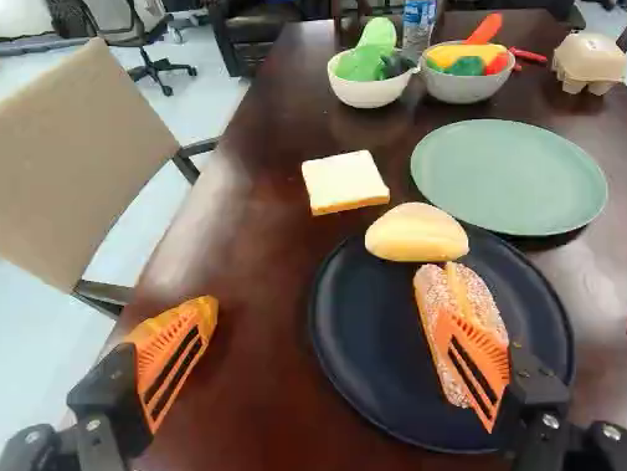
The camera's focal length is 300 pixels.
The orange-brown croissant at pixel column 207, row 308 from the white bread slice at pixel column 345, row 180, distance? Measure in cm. I get 26.1cm.
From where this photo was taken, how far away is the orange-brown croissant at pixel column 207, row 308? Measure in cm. Close to 32.2cm.
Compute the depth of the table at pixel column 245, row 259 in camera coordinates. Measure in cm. 39.2cm, roughly.
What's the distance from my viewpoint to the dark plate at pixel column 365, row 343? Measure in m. I'd say 0.294m.
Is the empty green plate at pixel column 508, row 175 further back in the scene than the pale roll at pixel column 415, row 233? Yes.
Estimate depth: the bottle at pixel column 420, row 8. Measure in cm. The depth is 59.0cm.
